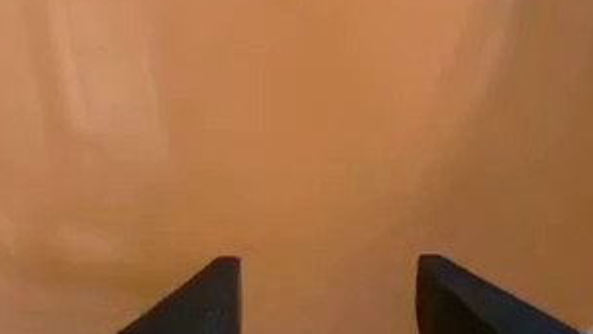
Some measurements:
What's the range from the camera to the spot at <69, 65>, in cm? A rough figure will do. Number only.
13

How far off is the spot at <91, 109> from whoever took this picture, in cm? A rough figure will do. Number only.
13

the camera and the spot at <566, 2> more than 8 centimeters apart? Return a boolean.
True

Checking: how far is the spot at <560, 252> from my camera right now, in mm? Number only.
136

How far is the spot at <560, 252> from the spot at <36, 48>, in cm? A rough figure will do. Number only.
12

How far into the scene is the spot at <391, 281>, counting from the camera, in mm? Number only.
135

